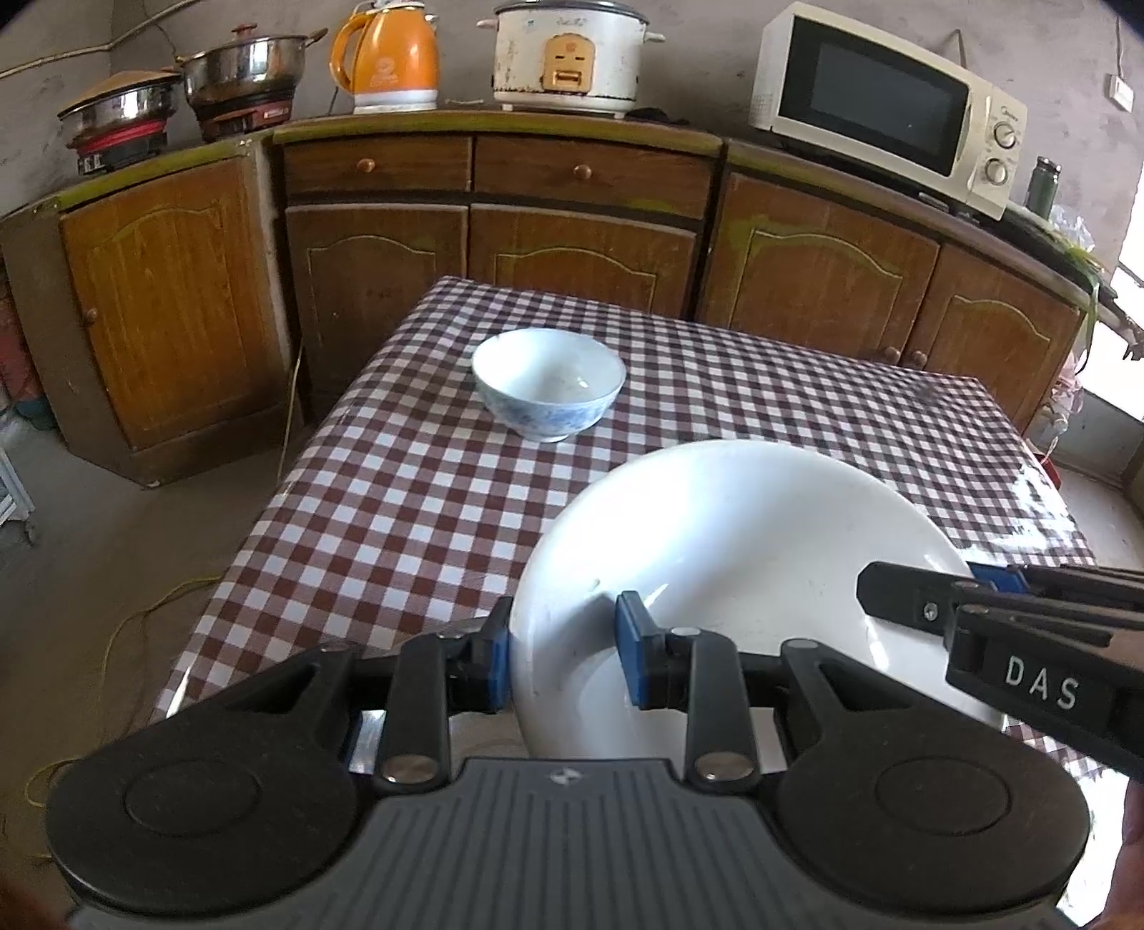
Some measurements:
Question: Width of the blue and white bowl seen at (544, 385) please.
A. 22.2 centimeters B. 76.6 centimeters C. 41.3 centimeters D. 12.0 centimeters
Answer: D

